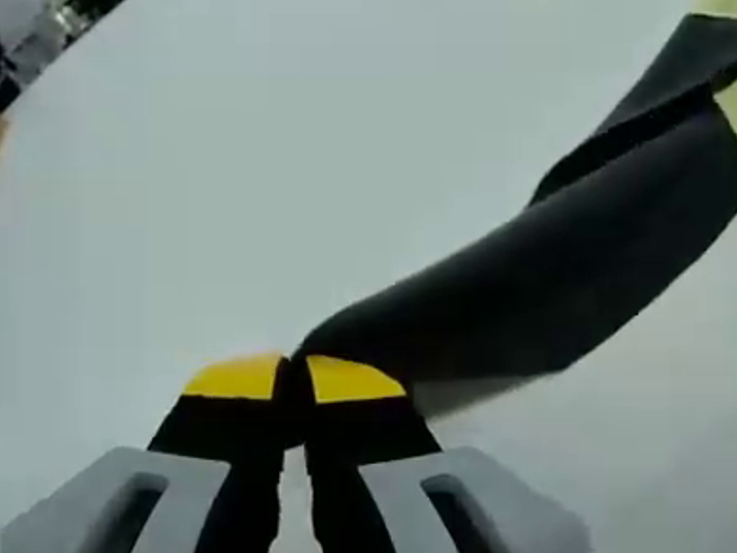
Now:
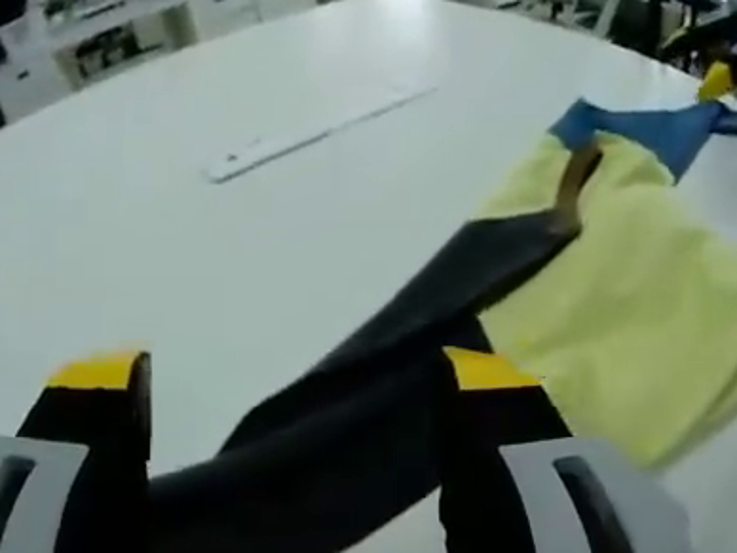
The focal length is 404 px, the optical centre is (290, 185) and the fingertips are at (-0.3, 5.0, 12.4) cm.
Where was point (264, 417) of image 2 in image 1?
[558, 177]
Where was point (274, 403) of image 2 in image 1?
[566, 165]
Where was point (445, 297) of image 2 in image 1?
[687, 74]
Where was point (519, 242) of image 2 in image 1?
[731, 39]
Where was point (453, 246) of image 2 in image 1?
[679, 33]
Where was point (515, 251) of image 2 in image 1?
[730, 45]
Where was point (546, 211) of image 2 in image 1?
out of view
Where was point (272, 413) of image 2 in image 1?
[563, 176]
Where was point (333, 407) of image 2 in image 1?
[623, 156]
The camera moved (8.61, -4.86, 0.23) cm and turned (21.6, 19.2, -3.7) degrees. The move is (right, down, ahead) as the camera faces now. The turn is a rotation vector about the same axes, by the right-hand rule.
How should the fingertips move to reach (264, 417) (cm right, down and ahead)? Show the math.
Match in image 1: (558, 177)
Lens distortion: too large to triangulate
Depth by eye: about 18.3 cm
Right of the camera: about -1.3 cm
Down from the camera: about 11.9 cm
Offset = (right, down, depth) - fingertips = (-1.3, 11.9, 18.3) - (-0.3, 5.0, 12.4) = (-1.0, 6.9, 5.9) cm
Between the fingers? no
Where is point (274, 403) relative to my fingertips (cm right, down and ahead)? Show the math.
Match in image 1: (566, 165)
Lens distortion: too large to triangulate
Depth by eye: about 18.8 cm
Right of the camera: about -0.8 cm
Down from the camera: about 11.3 cm
Offset = (right, down, depth) - fingertips = (-0.8, 11.3, 18.8) - (-0.3, 5.0, 12.4) = (-0.5, 6.3, 6.4) cm
Between the fingers? no
